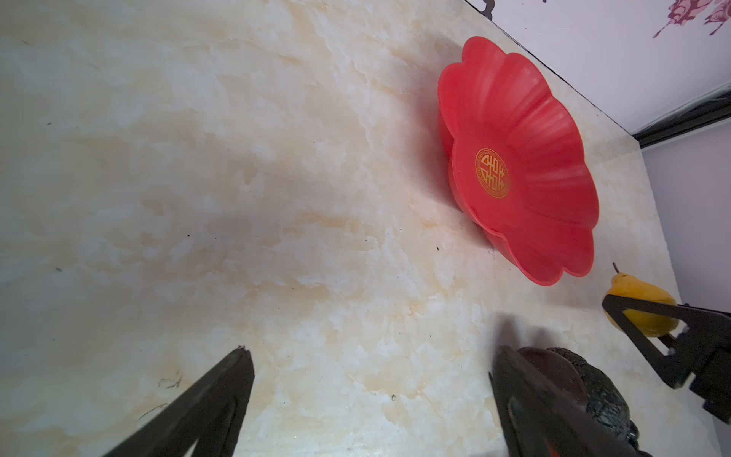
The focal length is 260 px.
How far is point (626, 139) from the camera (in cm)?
57.7
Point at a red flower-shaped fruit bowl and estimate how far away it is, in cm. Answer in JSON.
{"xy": [521, 183], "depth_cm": 32.7}
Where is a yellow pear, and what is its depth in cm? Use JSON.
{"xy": [656, 326], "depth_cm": 24.9}
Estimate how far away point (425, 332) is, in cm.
21.6
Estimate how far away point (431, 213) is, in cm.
24.8
